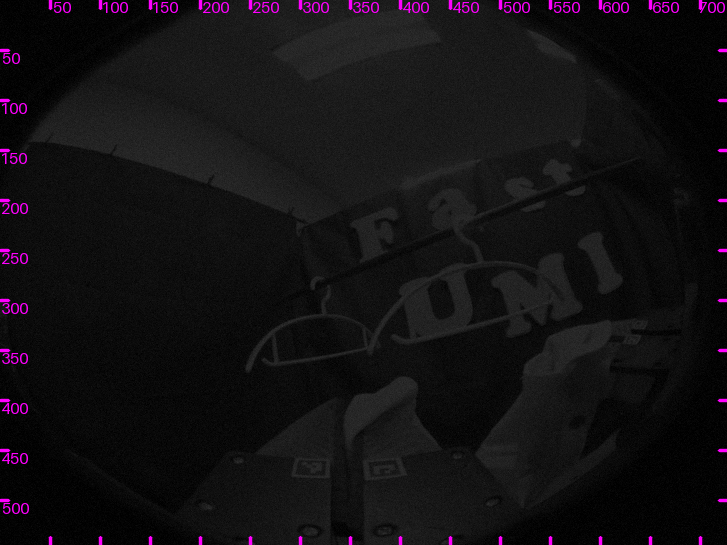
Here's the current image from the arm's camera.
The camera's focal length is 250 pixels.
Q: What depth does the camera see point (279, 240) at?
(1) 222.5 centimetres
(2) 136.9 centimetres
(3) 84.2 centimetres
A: (2) 136.9 centimetres
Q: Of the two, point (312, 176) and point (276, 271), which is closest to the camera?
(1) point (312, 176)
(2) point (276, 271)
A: (2) point (276, 271)
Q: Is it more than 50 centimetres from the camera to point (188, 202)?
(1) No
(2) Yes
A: (2) Yes
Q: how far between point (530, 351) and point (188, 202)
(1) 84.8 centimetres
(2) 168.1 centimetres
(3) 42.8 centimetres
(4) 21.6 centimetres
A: (2) 168.1 centimetres
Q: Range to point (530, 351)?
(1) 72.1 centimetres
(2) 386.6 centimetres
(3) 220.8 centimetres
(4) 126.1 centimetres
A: (1) 72.1 centimetres
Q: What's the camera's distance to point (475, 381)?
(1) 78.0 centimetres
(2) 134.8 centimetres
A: (1) 78.0 centimetres
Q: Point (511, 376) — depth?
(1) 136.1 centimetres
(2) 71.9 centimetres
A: (2) 71.9 centimetres
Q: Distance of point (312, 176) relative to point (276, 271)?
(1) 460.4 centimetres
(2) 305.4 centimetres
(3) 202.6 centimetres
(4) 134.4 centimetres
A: (3) 202.6 centimetres
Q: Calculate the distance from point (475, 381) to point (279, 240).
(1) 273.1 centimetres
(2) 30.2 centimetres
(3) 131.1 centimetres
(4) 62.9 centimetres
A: (3) 131.1 centimetres
